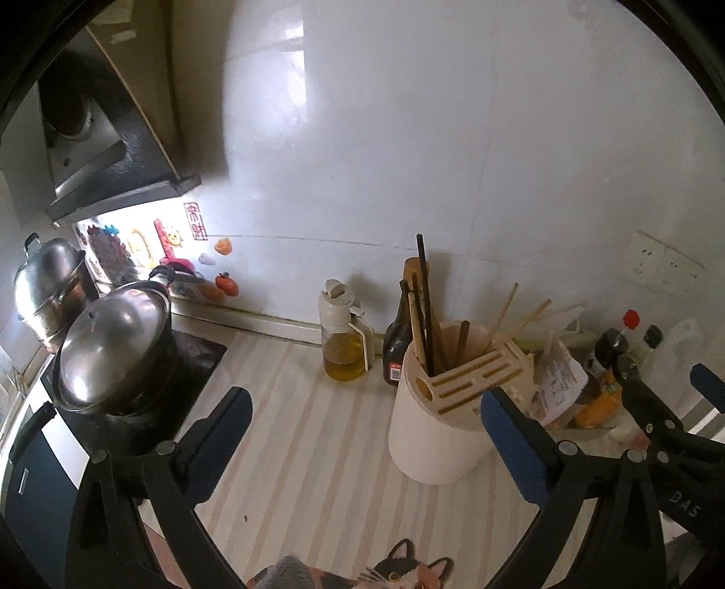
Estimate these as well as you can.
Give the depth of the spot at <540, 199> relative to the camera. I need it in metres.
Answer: About 0.273 m
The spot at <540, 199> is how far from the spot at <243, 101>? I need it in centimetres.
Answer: About 39.9 cm
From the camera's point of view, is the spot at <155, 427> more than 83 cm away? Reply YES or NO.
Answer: NO
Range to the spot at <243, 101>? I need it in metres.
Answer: About 0.261 m
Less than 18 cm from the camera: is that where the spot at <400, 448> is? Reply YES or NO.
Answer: NO
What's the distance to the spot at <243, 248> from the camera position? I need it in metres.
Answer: About 0.435 m
